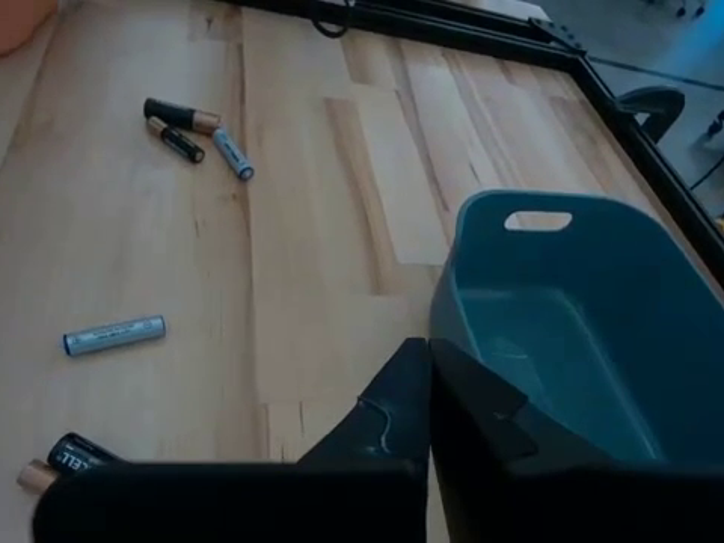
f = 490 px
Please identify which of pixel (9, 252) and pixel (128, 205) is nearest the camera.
pixel (9, 252)
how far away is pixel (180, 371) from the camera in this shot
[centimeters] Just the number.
23.6
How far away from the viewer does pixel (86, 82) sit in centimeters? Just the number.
34.4
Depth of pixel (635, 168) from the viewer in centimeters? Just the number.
48.5
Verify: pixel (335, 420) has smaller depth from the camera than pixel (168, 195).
yep
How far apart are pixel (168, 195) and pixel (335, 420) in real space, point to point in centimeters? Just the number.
17.0
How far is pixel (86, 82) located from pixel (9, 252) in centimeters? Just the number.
15.5
